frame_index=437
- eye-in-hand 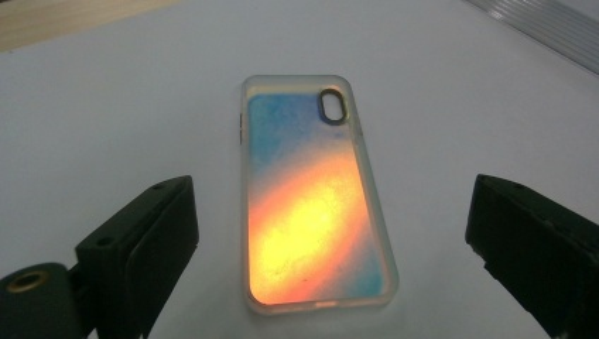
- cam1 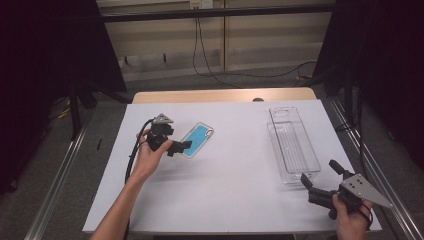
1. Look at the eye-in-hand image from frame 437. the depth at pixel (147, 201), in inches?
3.0 inches
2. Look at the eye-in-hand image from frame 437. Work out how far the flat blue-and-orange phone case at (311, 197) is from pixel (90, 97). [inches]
6.0 inches
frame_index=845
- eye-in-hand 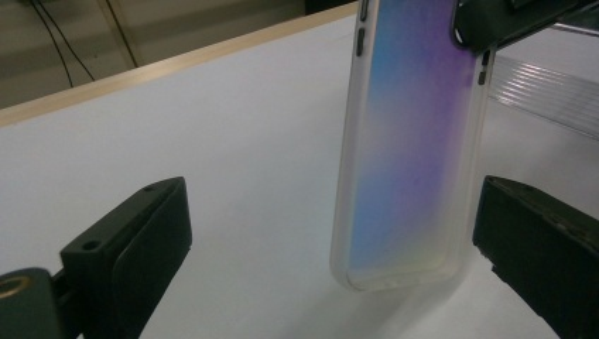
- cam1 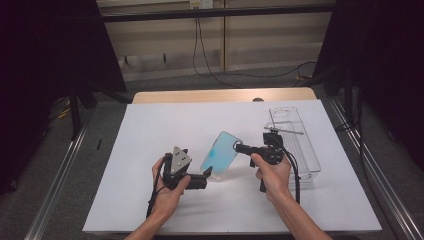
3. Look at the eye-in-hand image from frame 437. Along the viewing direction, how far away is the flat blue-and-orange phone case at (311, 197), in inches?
6.9 inches
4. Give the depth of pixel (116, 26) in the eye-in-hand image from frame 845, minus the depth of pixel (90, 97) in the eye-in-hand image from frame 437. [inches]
40.3 inches
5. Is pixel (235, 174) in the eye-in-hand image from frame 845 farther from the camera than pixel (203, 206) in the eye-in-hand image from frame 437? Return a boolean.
True
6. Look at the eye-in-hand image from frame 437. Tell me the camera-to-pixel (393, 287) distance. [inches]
6.1 inches
